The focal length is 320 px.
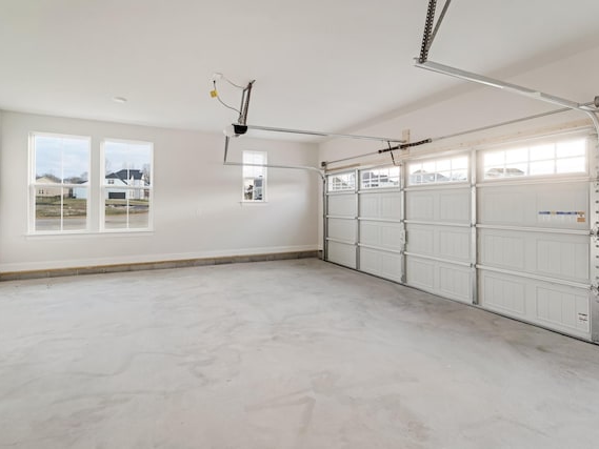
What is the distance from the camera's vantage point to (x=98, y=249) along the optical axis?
231 inches

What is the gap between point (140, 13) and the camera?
2.53 meters

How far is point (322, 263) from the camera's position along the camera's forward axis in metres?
7.12

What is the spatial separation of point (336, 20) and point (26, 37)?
282 centimetres

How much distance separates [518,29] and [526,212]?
6.12ft

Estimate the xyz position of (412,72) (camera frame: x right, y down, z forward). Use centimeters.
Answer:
(127, -172, 360)

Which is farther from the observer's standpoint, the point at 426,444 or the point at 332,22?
the point at 332,22

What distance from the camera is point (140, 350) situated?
2.75 meters

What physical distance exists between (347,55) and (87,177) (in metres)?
5.14

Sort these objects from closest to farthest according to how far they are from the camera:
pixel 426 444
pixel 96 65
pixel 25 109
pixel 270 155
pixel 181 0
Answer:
pixel 426 444 < pixel 181 0 < pixel 96 65 < pixel 25 109 < pixel 270 155

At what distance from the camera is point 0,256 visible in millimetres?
5242

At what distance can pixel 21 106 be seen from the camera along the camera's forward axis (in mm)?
4974

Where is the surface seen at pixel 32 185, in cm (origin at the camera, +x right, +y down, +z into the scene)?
(-459, -67, 546)

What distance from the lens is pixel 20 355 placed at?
8.63ft

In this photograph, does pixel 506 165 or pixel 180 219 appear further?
pixel 180 219

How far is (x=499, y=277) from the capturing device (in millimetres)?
3844

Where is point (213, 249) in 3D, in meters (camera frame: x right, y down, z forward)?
(-1.84, 0.54, 6.79)

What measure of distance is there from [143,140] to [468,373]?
633 centimetres

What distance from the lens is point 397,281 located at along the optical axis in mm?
5323

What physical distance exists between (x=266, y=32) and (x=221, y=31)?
1.30 ft

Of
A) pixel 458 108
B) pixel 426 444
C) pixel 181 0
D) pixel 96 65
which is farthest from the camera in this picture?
pixel 458 108

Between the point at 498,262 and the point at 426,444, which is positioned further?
the point at 498,262

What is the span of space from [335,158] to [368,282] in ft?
9.88
